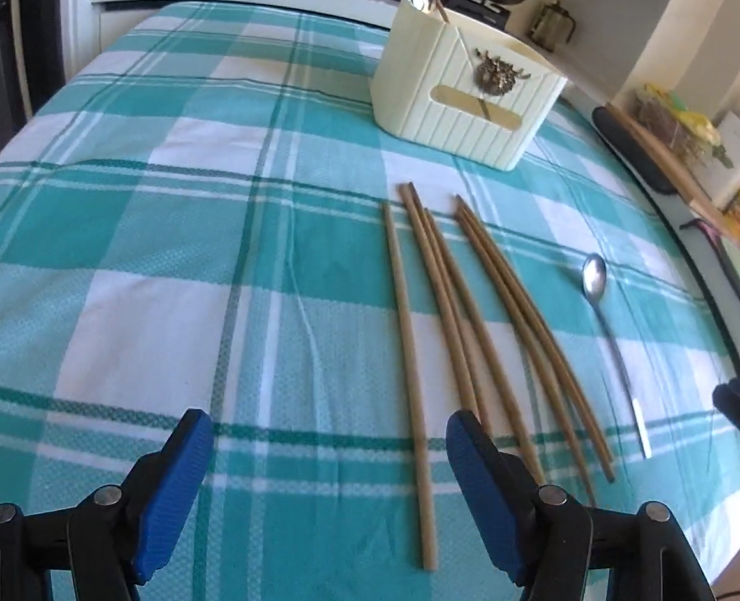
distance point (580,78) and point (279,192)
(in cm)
Roughly 105.1 cm.
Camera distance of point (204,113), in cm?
I'd estimate 29.1 cm.
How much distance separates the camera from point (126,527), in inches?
Roughly 2.3 in from the viewpoint.
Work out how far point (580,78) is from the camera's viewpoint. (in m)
Looks like 0.860 m.
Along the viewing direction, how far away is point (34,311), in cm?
Around 14.9 cm.
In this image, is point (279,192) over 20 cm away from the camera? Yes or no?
Yes.
